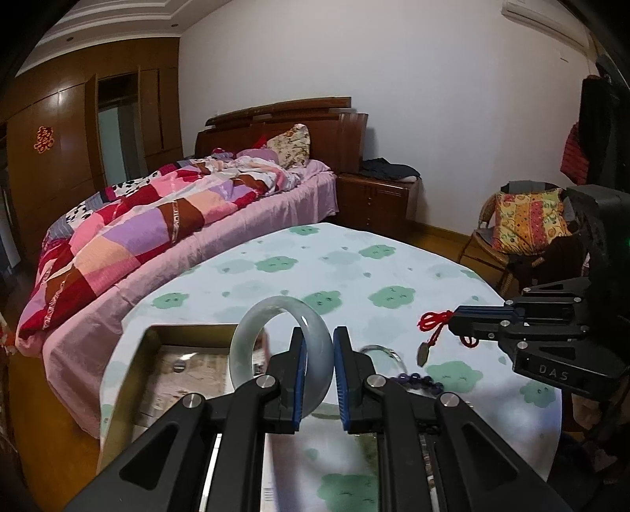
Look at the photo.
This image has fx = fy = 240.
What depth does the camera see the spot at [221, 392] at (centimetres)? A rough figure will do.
22
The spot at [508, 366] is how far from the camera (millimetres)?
211
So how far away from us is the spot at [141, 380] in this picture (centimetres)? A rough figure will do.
19
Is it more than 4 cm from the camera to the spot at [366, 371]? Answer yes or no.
Yes.
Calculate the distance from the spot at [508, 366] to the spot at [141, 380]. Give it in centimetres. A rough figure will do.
43
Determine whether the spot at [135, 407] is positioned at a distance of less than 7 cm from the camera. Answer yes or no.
No.
